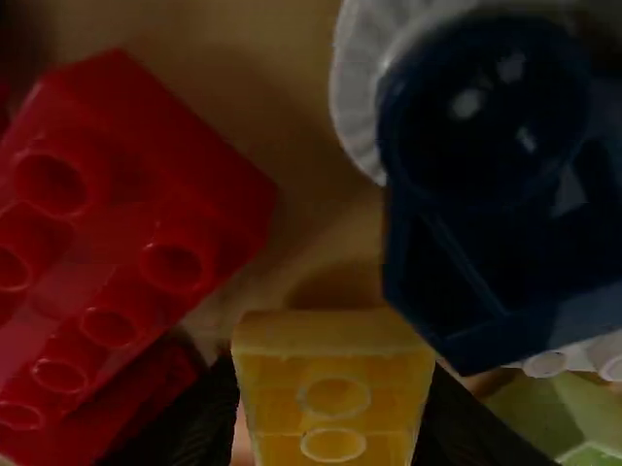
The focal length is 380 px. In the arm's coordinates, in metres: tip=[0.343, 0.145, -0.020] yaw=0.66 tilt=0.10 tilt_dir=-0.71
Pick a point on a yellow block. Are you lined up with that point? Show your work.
Yellow block: at (335, 389)
Going straight down, the gripper lands at: (321, 374)
Offset right in the picture ~ 0.003 m
Offset up in the picture ~ 0.018 m, ignoring height (the point only appears below the landing spot because of the viewpoint)
Picture right, in the arm's axes = (cos(yaw), sin(yaw)) = (cos(0.66), sin(0.66)) = (0.790, 0.613)
Picture up, in the arm's axes = (-sin(yaw), cos(yaw)) = (-0.613, 0.790)
Move = offset right * picture right + offset up * picture up = 0.003 * (0.790, 0.613) + 0.018 * (-0.613, 0.790) = (-0.009, 0.016) m
Goal = tip + move = (0.343, 0.145) + (-0.009, 0.016) = (0.334, 0.161) m
Length of the move = sqrt((-0.009)**2 + 0.016**2) = 0.018 m
Lined up (within 0.02 m)? 0.018 < 0.02, so yes
